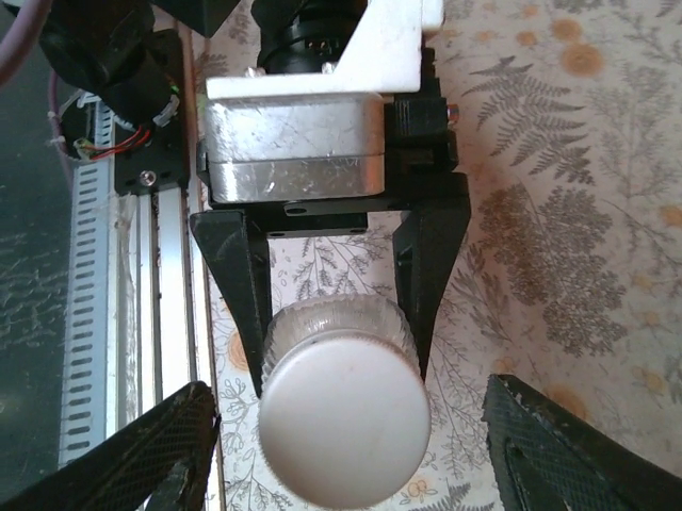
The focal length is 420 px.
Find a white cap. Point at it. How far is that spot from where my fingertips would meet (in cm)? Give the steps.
Where the fingertips would meet: at (351, 398), depth ~ 9.6 cm
White cap: at (344, 423), depth ~ 9.0 cm
Ahead = object depth - fingertip depth = 9.0 - 9.6 = -0.6 cm
Right of the fingertips ~ -0.2 cm
Down from the fingertips ~ 0.3 cm
Straight-line distance = sqrt(ahead**2 + right**2 + down**2) = sqrt((-0.6)**2 + (-0.2)**2 + 0.3**2) = 0.7 cm
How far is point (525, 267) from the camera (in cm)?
33.6
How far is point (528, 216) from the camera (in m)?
0.351
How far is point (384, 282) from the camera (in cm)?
34.5
